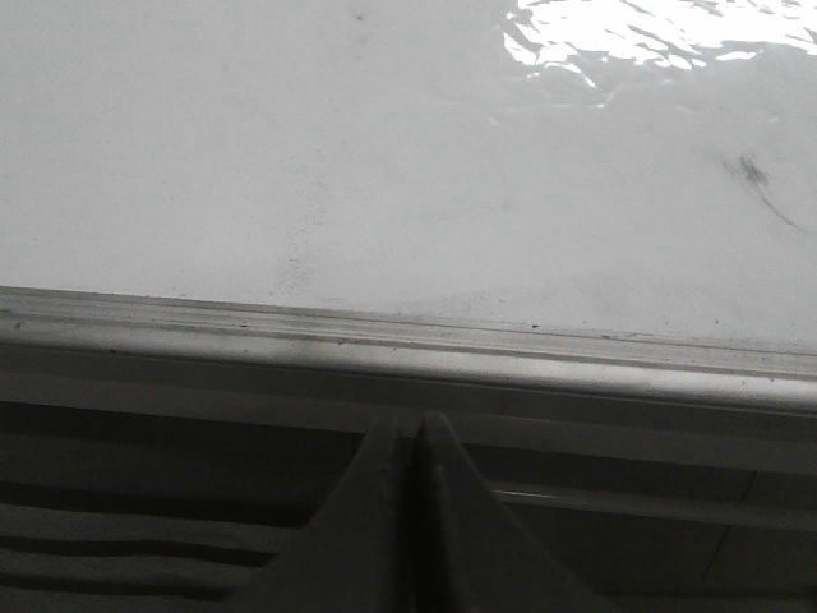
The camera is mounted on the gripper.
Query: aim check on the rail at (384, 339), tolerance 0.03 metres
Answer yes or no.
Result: Yes.
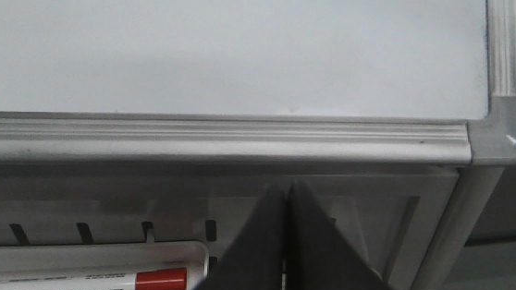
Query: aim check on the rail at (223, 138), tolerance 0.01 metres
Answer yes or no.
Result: No.
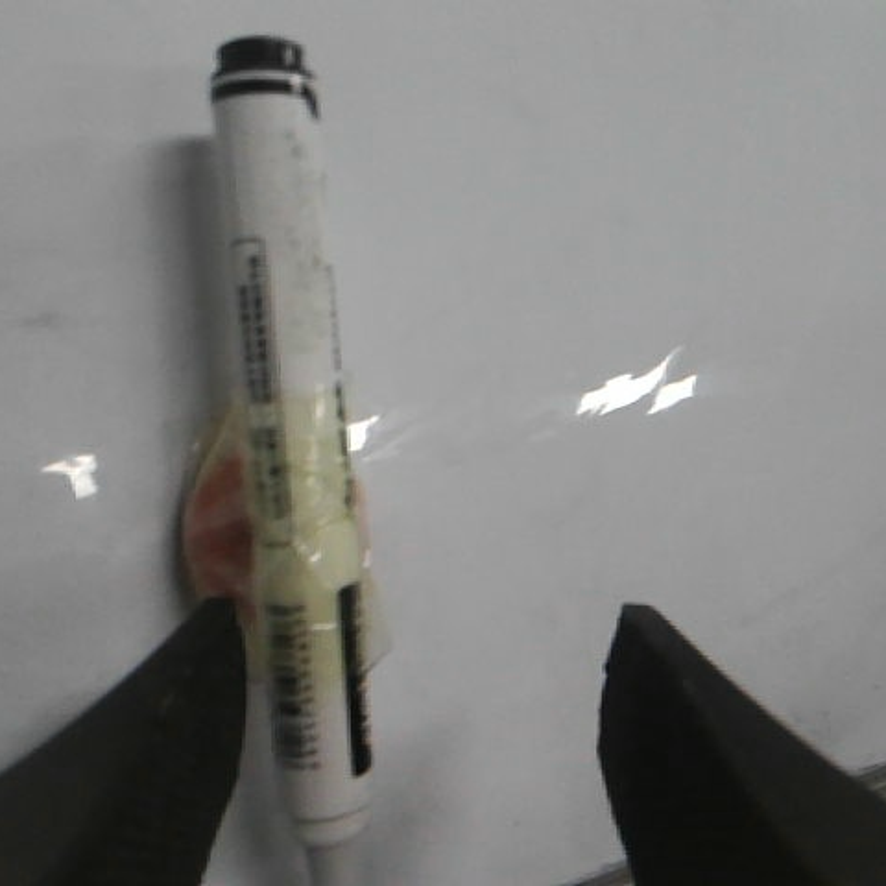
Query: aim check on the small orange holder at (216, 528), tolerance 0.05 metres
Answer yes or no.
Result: Yes.
